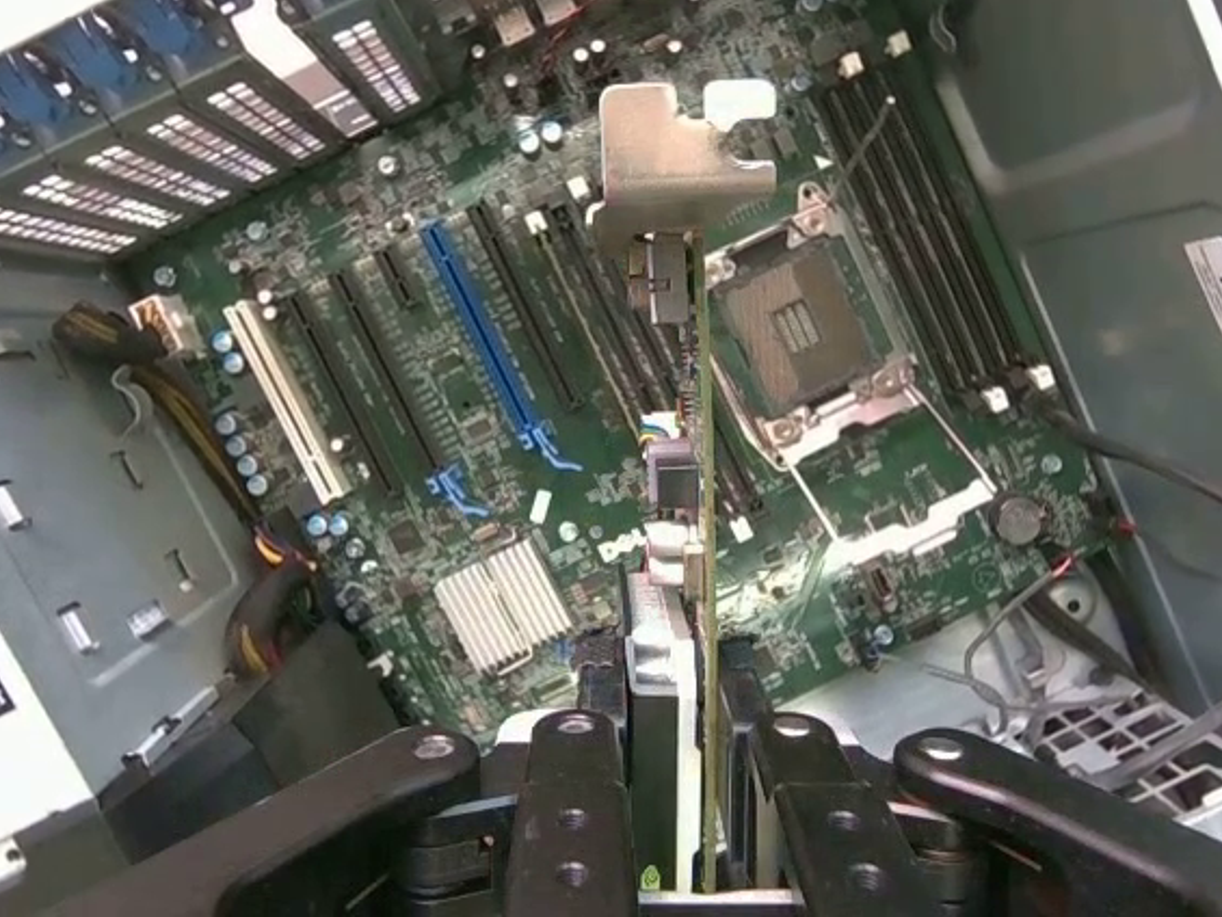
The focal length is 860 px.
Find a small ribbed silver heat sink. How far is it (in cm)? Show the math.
Pixel: (500, 604)
Edge pixels: (480, 561), (527, 654)
Apparent size = √((527 − 480)² + (654 − 561)²) = 104 px
Actual size ≈ 4.3 cm
Depth = focal length × actual size ÷ apparent size = 860 × 4.3 ÷ 104 = 35.6 cm
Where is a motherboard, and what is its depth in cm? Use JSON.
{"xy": [468, 420], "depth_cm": 34.7}
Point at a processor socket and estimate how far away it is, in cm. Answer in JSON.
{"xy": [803, 344], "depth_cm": 34.7}
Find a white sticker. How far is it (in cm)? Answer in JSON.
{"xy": [1220, 284], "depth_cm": 24.5}
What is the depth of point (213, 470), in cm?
33.6
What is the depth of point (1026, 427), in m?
0.355
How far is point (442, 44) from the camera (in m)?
0.318
